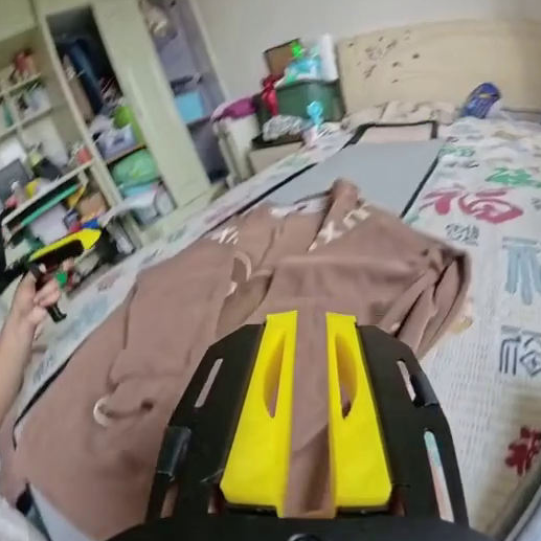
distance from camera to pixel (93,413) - 57 cm
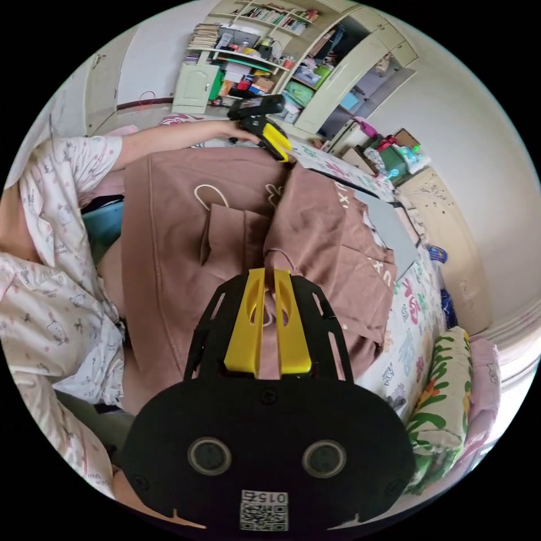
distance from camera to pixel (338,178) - 102 cm
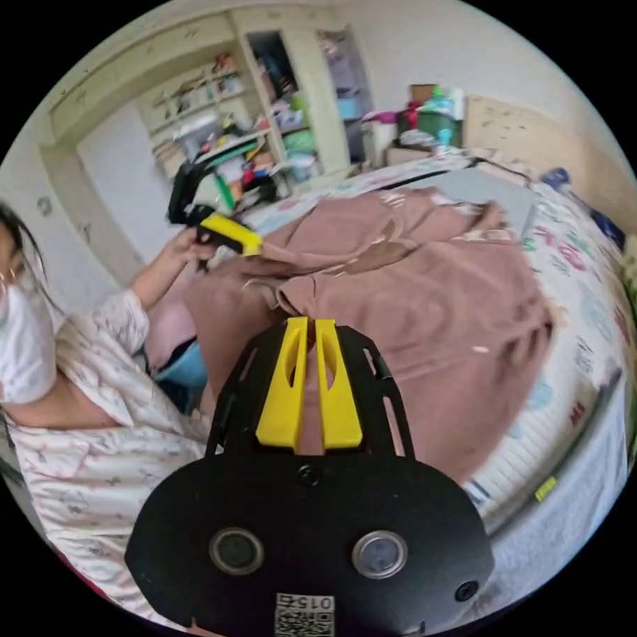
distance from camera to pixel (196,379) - 106 cm
